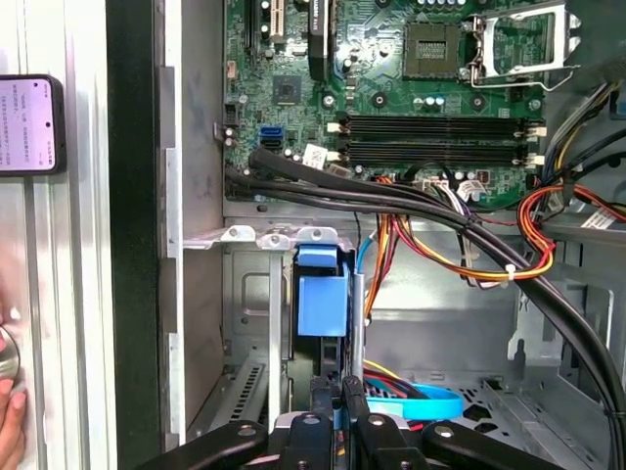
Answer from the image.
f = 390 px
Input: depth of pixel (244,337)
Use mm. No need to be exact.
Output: 330
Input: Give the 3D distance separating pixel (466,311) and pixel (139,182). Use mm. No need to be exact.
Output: 278
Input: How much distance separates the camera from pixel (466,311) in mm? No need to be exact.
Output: 327
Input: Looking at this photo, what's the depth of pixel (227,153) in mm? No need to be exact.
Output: 303
